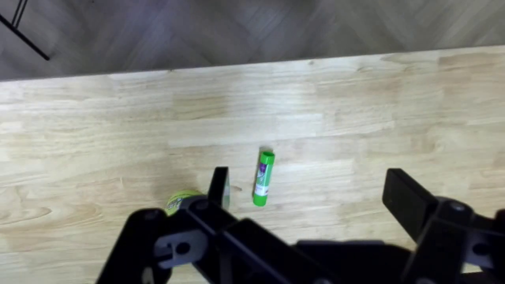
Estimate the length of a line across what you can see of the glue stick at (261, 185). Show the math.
Physical span ≈ 10.9 cm
Edge pixels: (258, 206), (268, 151)
Span in the image = √((268 − 258)² + (206 − 151)²) = 56 px
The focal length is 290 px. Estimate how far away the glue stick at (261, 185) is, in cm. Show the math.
Distance from the camera = focal length × physical span ÷ span in the image = 290 × 10.9 ÷ 56 = 56.4 cm
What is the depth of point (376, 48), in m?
1.15
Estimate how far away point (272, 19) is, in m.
1.10
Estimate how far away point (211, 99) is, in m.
0.49
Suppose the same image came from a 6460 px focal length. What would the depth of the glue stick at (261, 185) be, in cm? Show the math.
Distance from the camera = focal length × physical span ÷ span in the image = 6460 × 10.9 ÷ 56 = 1257.4 cm
